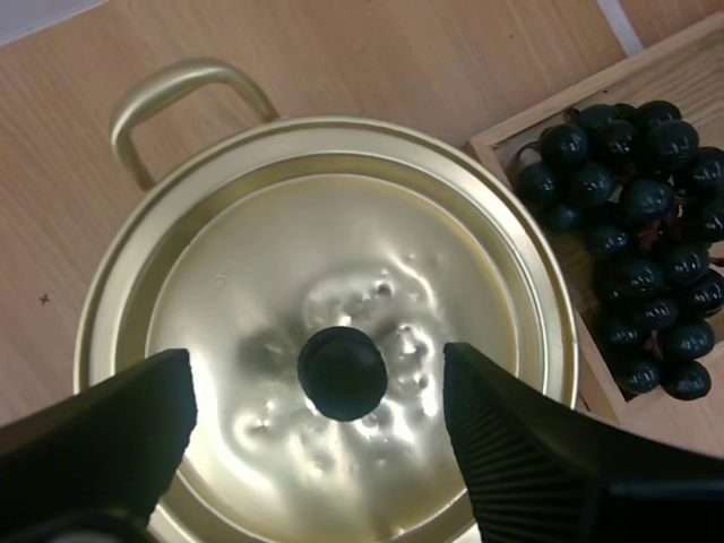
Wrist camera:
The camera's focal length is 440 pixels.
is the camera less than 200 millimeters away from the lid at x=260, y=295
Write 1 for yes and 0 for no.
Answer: 1
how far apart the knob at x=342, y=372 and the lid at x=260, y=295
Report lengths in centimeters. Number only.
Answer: 4.4
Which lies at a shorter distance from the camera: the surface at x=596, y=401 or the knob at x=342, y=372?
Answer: knob at x=342, y=372
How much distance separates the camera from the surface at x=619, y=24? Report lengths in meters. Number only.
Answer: 0.256
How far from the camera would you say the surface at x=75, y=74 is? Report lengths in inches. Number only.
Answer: 8.4
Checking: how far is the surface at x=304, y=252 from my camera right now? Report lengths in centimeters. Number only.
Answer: 15.4
